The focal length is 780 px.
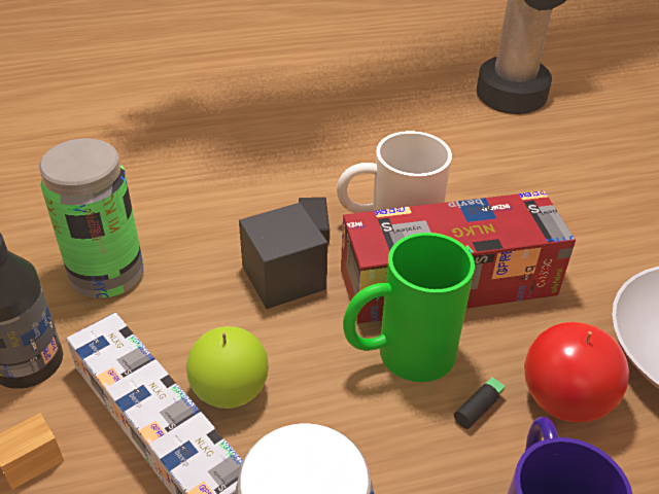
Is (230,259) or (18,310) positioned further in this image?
(230,259)

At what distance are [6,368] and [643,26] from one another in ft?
3.114

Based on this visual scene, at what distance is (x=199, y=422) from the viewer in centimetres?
56.3

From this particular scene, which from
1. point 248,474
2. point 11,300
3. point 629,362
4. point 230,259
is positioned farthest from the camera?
point 230,259

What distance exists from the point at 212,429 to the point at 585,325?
0.960ft

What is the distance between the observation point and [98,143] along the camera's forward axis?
25.51 inches

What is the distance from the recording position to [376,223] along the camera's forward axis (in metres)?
0.677

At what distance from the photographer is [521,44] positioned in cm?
88.9

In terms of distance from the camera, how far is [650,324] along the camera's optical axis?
2.242ft

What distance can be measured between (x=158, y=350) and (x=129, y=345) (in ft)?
0.160

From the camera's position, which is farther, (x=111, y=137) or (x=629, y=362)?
(x=111, y=137)

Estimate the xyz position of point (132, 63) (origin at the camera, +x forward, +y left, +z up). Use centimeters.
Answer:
(100.4, 25.4, 23.7)

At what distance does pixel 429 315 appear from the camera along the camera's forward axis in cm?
58.5

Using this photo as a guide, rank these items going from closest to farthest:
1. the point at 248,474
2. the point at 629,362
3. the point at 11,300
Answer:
the point at 248,474 < the point at 11,300 < the point at 629,362

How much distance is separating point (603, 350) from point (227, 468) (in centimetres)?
28.8

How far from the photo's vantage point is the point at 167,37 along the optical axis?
3.463 ft

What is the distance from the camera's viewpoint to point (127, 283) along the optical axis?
2.287ft

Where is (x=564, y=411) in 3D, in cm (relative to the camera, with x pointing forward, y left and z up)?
(58.3, -17.6, -12.3)

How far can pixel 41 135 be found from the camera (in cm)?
88.4

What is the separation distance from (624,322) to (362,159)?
33.4 centimetres

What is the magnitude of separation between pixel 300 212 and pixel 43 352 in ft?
0.807

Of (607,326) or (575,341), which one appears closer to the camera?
(575,341)

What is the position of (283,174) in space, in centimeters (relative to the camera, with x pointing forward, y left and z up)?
(84.0, 4.9, 7.8)
